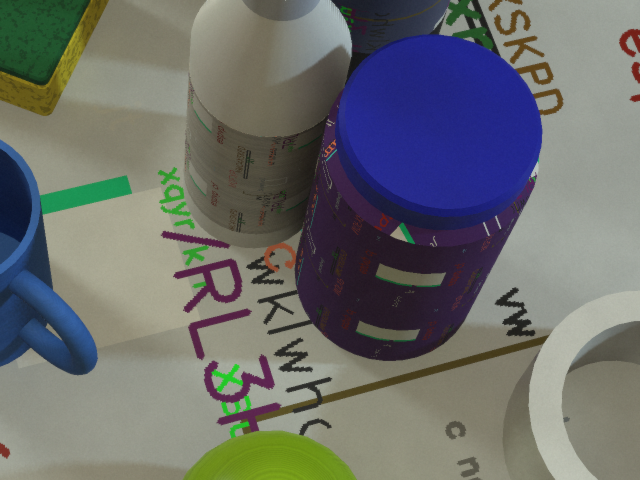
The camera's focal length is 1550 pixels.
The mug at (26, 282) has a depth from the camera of 56.5 cm.
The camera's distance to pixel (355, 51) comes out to 66.3 cm.
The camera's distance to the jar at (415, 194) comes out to 52.1 cm.
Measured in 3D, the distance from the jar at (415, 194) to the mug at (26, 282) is 14.9 cm.
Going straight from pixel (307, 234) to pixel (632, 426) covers 16.4 cm.
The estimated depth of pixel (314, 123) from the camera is 57.4 cm.
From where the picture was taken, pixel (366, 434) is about 63.6 cm away.
